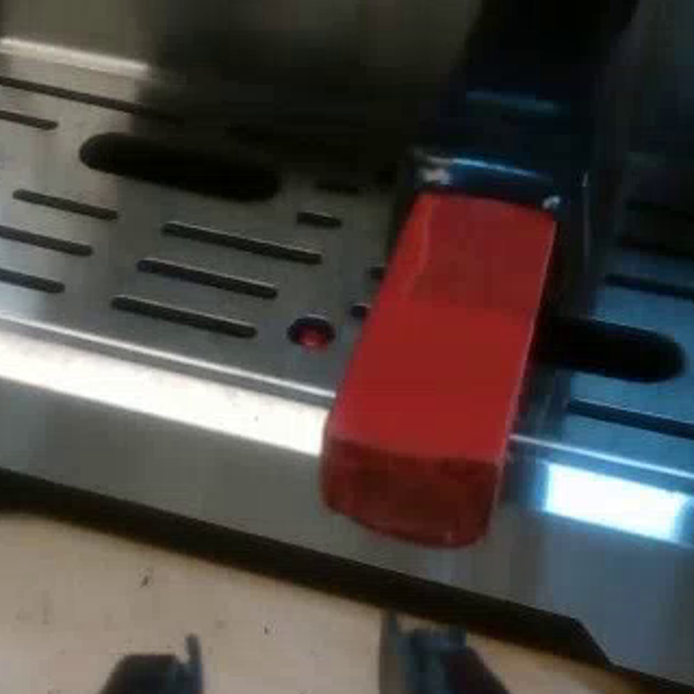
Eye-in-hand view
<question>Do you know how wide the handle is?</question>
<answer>20 mm</answer>
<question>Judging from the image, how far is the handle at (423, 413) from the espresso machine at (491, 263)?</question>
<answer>29 mm</answer>
